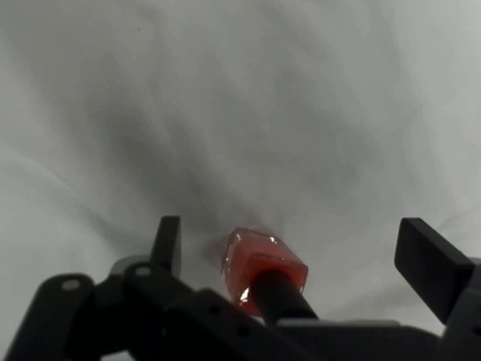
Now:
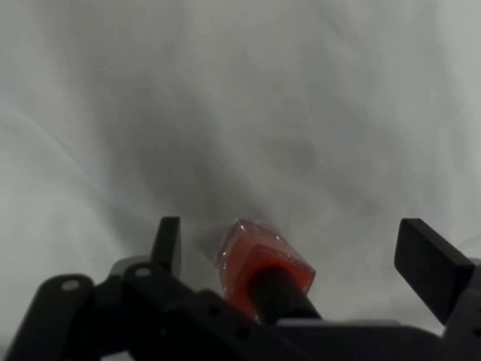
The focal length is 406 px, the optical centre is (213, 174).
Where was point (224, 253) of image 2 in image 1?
[227, 259]
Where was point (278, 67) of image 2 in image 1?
[255, 87]
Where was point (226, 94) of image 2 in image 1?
[211, 117]
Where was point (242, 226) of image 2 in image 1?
[238, 235]
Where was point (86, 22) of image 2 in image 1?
[75, 67]
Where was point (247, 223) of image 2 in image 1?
[243, 231]
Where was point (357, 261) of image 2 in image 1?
[347, 252]
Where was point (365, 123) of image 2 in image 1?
[340, 128]
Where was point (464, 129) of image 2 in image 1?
[431, 122]
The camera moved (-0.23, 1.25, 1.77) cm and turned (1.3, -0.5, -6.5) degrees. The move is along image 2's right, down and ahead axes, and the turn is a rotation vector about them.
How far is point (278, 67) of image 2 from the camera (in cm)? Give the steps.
Same point in image 1: (255, 87)
Lens distortion: small
With the camera's turn undone = (255, 87) rotated by (-1.3, 0.5, 6.5) degrees = (267, 102)
Disparity in y = 102 - 67 = 35 px
Pixels from centre = 102 - 174 = -72 px
Depth = (focal length * move down - pixels from centre * move ahead) / disparity = (406 * 1.25 - (-72) * 1.77) / 35 = (507.5 - (-127.44)) / 35 = 634.94 / 35 = 18.1 cm
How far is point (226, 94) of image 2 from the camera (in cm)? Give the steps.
Same point in image 1: (211, 117)
Lens distortion: small
With the camera's turn undone = (211, 117) rotated by (-1.3, 0.5, 6.5) degrees = (220, 127)
Disparity in y = 127 - 94 = 33 px
Pixels from centre = 127 - 174 = -47 px
Depth = (focal length * move down - pixels from centre * move ahead) / disparity = (406 * 1.25 - (-47) * 1.77) / 33 = (507.5 - (-83.19)) / 33 = 590.69 / 33 = 17.9 cm
